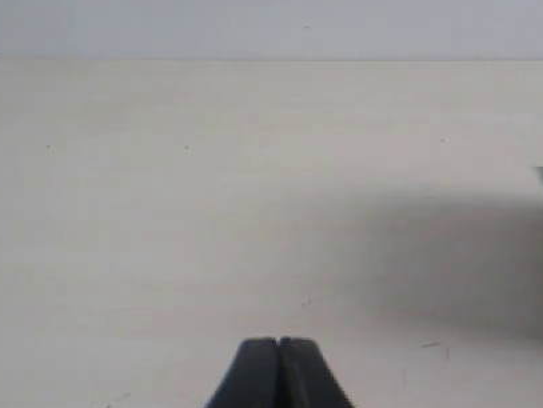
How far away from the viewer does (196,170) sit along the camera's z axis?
49.5cm

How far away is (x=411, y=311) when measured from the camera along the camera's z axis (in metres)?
0.365

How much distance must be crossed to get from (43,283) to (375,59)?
406 mm

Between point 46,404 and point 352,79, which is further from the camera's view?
point 352,79

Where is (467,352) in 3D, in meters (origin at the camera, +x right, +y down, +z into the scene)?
(0.101, 0.077, 0.339)

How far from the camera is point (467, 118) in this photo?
0.551 metres

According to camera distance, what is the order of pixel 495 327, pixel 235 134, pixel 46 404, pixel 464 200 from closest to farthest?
pixel 46 404 → pixel 495 327 → pixel 464 200 → pixel 235 134

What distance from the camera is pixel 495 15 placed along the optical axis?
62.6cm

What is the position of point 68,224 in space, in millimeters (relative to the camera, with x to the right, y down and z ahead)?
(-136, 14, 441)

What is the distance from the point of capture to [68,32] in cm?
66.0

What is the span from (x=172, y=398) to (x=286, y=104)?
324 mm

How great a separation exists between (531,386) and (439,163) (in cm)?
21.1

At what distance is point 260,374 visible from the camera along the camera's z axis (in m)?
0.099

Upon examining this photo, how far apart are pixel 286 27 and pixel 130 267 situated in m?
0.336

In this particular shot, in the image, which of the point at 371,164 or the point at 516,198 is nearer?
the point at 516,198

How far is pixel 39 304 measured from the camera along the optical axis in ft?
1.239

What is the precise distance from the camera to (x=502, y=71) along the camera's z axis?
2.058 ft

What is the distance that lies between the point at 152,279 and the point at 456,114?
30.7 cm

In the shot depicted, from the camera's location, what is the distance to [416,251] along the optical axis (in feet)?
1.337

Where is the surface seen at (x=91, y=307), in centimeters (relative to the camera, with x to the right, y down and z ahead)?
(-10.2, 5.9, 37.5)

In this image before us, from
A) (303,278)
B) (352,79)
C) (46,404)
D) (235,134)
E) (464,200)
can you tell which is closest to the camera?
(46,404)

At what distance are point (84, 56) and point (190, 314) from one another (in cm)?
39.9

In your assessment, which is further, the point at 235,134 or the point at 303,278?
the point at 235,134
